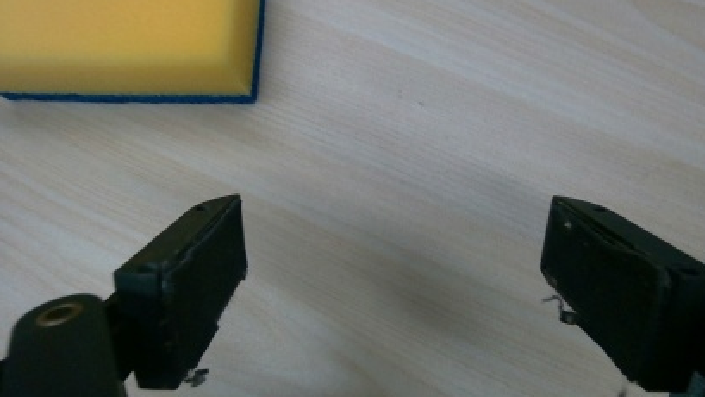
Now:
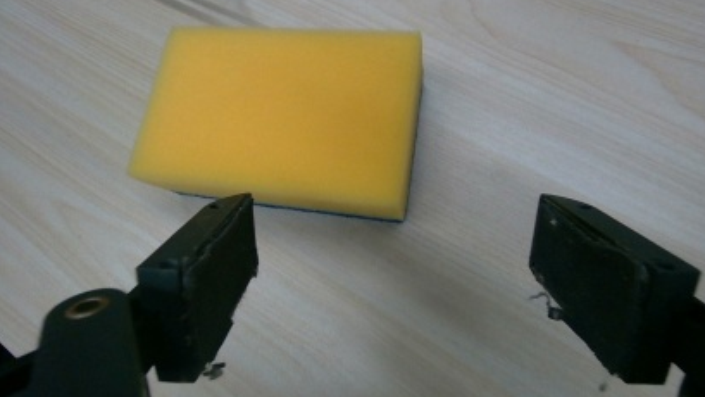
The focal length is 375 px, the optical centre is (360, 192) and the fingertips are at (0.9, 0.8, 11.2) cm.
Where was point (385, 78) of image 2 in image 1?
out of view
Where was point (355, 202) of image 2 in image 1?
[179, 61]
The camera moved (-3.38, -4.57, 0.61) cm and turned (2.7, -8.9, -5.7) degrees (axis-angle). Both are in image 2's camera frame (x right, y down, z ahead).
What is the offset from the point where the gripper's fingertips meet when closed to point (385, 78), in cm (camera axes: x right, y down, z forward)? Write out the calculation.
Match in image 1: out of view, so can't triangulate
Depth by eye: about 14.0 cm
Right of the camera = (x - centre x) * depth / focal length = (385 - 360) * 14.0 / 375 = 0.9 cm
Down from the camera = (y - centre y) * depth / focal length = (78 - 192) * 14.0 / 375 = -4.3 cm
From the fingertips = (right, down, depth) - fingertips = (0.9, -4.3, 14.0) - (0.9, 0.8, 11.2) = (0.0, -5.1, 2.8) cm
Would closing now pinch that exact spot? no
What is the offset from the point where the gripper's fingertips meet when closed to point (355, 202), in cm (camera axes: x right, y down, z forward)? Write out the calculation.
Match in image 1: (179, 61)
Lens distortion: small
Without the rotation = (179, 61) rotated by (-2.7, 8.9, 5.7) degrees = (260, 74)
Parallax in y = 74 - 202 = -128 px
Pixels from centre = 74 - 192 = -118 px
Depth = (focal length * move down - pixels from centre * move ahead) / parallax = (375 * (-4.57) - (-118) * 0.61) / (-128) = (-1713.75 - (-71.98)) / (-128) = -1641.77 / (-128) = 12.8 cm
Right of the camera = (x - centre x) * depth / focal length = (355 - 360) * 12.8 / 375 = -0.2 cm
Down from the camera = (y - centre y) * depth / focal length = (202 - 192) * 12.8 / 375 = 0.3 cm
From the fingertips = (right, down, depth) - fingertips = (-0.2, 0.3, 12.8) - (0.9, 0.8, 11.2) = (-1.1, -0.5, 1.6) cm
Would closing now pinch that exact spot? no
